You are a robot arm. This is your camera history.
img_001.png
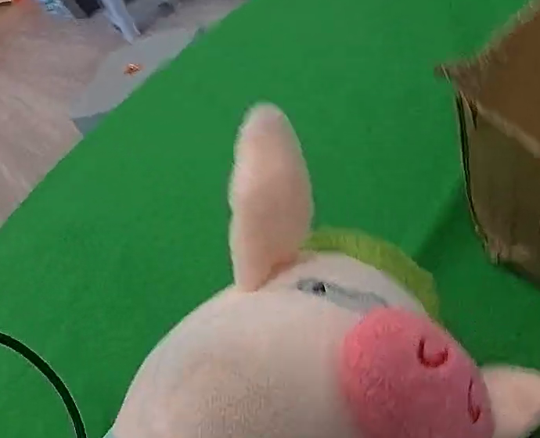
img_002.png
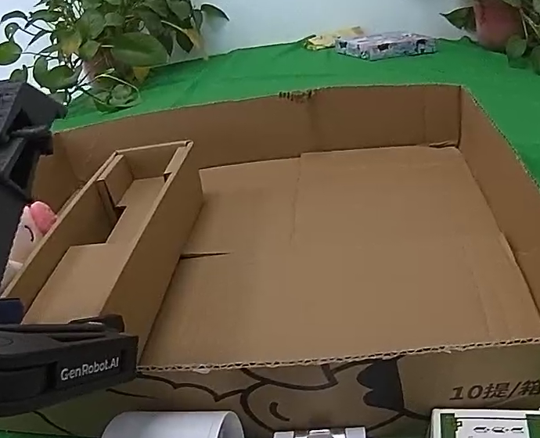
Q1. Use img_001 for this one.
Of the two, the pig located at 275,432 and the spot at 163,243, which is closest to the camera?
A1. the pig located at 275,432

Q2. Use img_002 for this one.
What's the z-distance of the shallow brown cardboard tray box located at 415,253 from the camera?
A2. 368 millimetres

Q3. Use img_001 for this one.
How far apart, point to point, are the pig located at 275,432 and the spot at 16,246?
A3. 450 millimetres

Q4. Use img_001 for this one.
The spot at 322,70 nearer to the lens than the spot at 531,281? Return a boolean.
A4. false

